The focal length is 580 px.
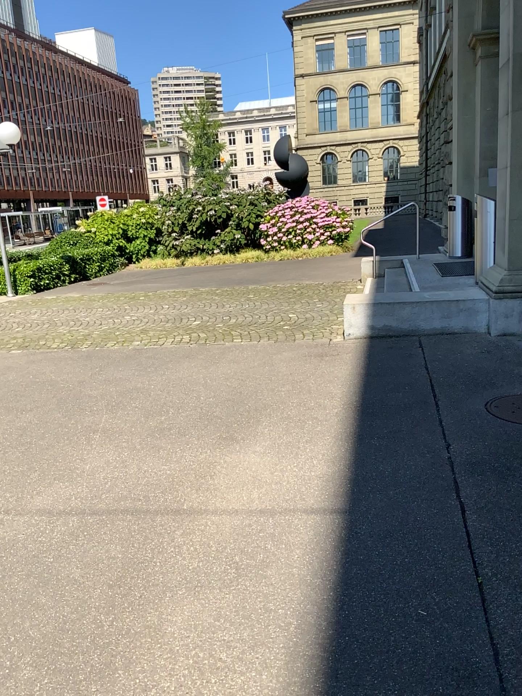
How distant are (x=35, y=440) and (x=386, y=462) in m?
2.43

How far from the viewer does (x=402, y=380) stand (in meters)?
4.78

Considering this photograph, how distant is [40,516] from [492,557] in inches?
88.2

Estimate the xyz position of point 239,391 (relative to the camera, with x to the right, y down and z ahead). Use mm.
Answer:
(-175, 435, 4918)

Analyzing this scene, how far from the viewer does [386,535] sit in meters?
2.66

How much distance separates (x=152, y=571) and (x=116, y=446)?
150cm

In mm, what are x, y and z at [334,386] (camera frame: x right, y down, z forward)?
(620, 380, 4809)

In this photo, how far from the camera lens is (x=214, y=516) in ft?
9.77

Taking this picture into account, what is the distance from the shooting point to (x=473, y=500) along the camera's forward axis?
2.91 meters

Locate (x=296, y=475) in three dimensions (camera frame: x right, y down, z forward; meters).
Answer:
(0.21, 0.78, 3.34)

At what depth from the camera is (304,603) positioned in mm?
2264

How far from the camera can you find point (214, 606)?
229 cm

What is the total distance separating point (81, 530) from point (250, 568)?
95 cm

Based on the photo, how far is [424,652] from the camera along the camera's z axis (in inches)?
77.7

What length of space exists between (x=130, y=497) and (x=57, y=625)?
1013 millimetres

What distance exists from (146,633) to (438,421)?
8.06ft

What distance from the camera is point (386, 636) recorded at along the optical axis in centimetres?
206

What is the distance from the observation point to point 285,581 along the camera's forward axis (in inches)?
94.6
